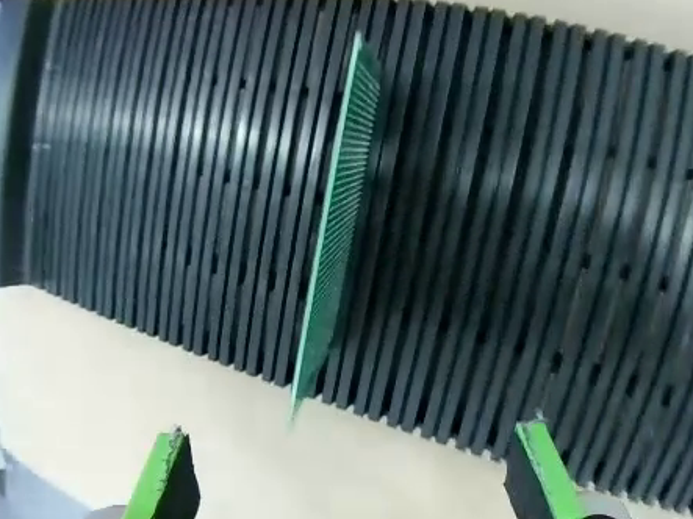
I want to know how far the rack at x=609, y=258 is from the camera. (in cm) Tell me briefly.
The distance from the camera to the rack at x=609, y=258 is 19.7cm.
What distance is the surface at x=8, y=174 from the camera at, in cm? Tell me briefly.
The surface at x=8, y=174 is at a depth of 29.1cm.
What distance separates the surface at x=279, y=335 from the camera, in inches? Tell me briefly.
The surface at x=279, y=335 has a depth from the camera of 10.0in.
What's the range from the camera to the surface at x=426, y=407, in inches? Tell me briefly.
Along the camera's viewing axis, the surface at x=426, y=407 is 9.3in out.
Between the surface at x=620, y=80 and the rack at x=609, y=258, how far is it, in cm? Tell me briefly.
Straight-line distance, the rack at x=609, y=258 to the surface at x=620, y=80: 6.7cm.
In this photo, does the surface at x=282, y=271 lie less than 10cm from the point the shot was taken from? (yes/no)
no
